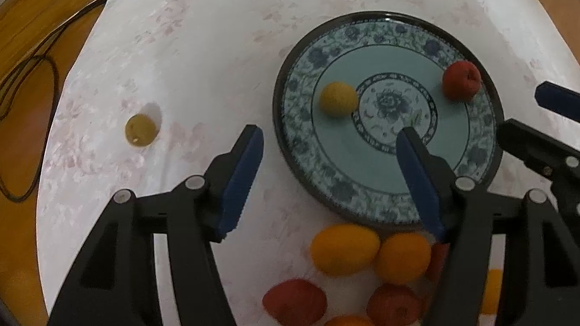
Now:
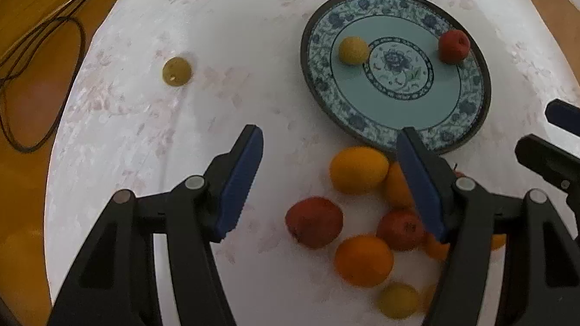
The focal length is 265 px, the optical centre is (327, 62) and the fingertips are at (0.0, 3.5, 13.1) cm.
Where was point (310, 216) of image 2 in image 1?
[290, 299]
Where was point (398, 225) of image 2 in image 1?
[389, 308]
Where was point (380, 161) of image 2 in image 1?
[368, 240]
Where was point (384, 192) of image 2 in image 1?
[375, 269]
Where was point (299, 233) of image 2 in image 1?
[279, 316]
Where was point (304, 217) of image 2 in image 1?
[284, 301]
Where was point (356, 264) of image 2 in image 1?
out of view
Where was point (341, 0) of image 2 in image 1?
[324, 31]
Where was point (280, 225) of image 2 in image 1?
[260, 304]
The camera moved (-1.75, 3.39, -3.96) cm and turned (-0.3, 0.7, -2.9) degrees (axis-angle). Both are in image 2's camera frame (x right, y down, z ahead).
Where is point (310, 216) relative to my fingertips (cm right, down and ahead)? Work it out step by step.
Same point in image 1: (290, 299)
Lens distortion: too large to triangulate
Depth ≈ 12.8 cm
Right of the camera ≈ -1.0 cm
Down from the camera ≈ 8.4 cm
From the fingertips = (right, down, depth) − fingertips = (-1.0, 8.4, 12.8) − (0.0, 3.5, 13.1) = (-1.0, 4.9, -0.3) cm
Is that point where the fingertips would close? no
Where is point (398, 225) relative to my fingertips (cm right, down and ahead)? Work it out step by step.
Same point in image 1: (389, 308)
Lens distortion: too large to triangulate
Depth ≈ 13.1 cm
Right of the camera ≈ 4.2 cm
Down from the camera ≈ 9.6 cm
From the fingertips = (right, down, depth) − fingertips = (4.2, 9.6, 13.1) − (0.0, 3.5, 13.1) = (4.2, 6.1, 0.0) cm
Is that point where the fingertips would close? no
